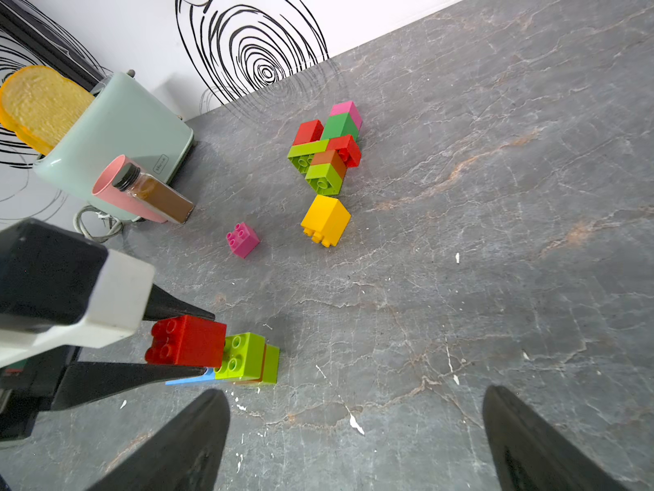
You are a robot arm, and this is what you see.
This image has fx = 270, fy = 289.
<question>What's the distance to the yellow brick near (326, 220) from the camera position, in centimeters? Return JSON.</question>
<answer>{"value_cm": 28.3}</answer>
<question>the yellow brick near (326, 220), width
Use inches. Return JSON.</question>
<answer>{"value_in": 1.7}</answer>
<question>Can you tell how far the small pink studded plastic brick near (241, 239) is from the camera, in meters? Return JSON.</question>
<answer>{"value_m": 0.357}</answer>
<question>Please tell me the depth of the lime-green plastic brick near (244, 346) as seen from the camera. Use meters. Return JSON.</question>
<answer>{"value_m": 0.225}</answer>
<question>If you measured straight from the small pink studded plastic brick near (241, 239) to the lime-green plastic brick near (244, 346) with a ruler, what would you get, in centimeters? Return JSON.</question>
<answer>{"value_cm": 16.7}</answer>
